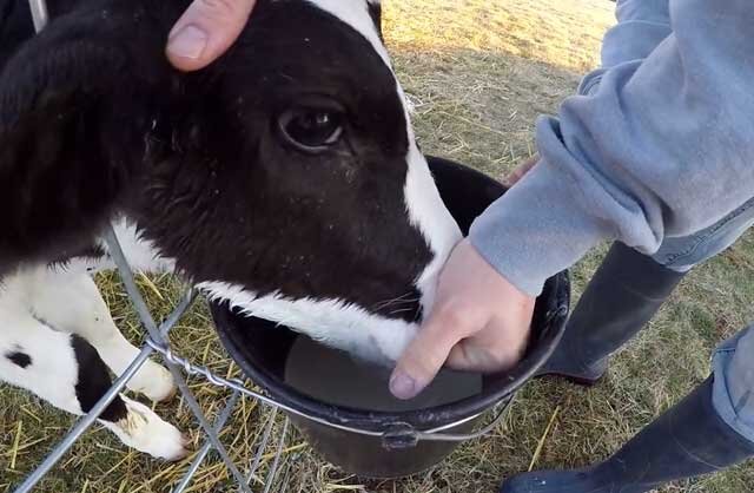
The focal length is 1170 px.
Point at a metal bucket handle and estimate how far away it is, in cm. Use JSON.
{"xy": [388, 436], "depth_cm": 101.9}
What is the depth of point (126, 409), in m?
1.46
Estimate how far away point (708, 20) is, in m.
0.91
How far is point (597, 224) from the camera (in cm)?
98.1
